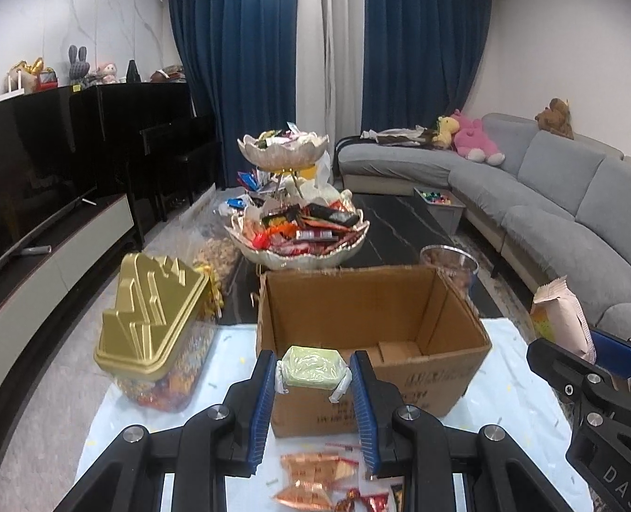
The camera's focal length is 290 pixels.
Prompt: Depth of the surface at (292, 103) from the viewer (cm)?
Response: About 224.6 centimeters

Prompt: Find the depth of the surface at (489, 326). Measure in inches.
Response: About 18.0 inches

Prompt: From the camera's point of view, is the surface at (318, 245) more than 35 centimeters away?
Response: Yes

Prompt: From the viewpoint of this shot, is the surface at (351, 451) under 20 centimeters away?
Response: No

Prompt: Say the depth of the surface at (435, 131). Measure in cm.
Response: About 214.0 centimeters

